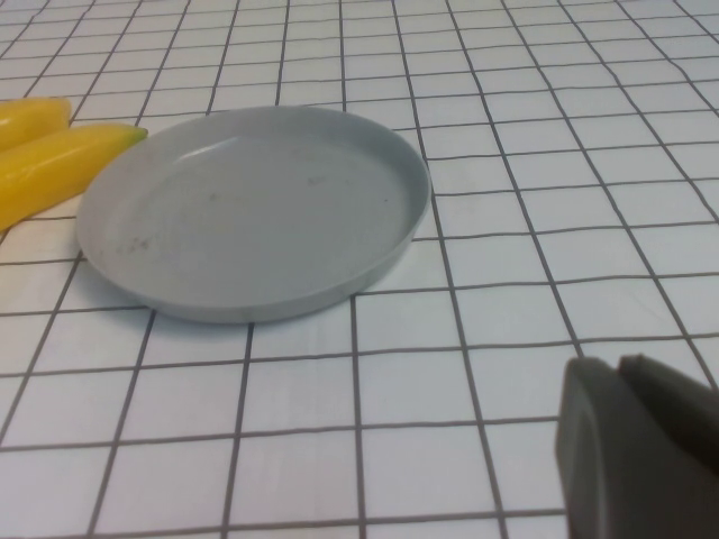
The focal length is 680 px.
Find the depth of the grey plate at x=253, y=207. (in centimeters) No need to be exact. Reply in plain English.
The camera is 39 cm from the grey plate at x=253, y=207.
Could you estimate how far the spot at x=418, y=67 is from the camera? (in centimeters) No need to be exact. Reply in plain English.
54 cm, roughly.
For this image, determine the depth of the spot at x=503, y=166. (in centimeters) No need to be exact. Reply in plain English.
I'd estimate 42 cm.
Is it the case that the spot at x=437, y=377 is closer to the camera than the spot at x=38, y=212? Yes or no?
yes
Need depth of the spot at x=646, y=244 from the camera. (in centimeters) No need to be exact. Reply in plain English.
Close to 35 cm.
